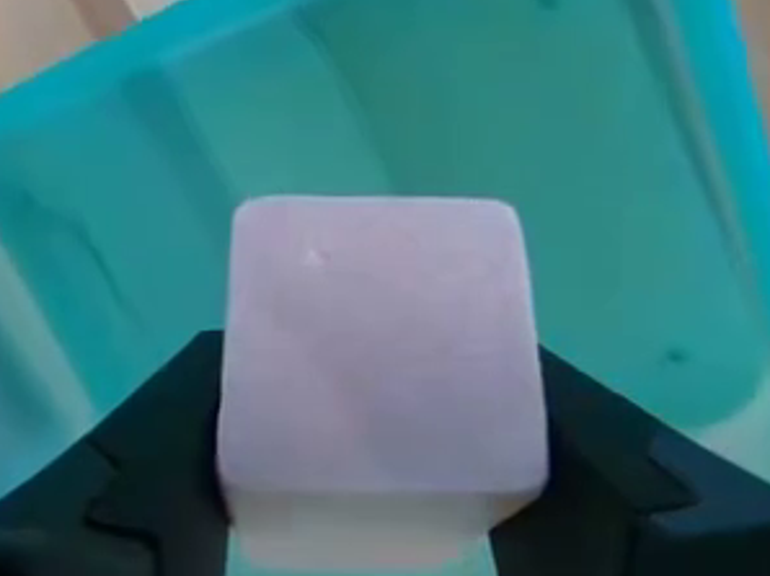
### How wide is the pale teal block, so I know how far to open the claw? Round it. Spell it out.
three centimetres

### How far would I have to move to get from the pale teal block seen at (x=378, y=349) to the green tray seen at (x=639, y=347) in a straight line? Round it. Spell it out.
eleven centimetres

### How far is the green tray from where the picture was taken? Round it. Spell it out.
sixteen centimetres

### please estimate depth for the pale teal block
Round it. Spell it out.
eight centimetres

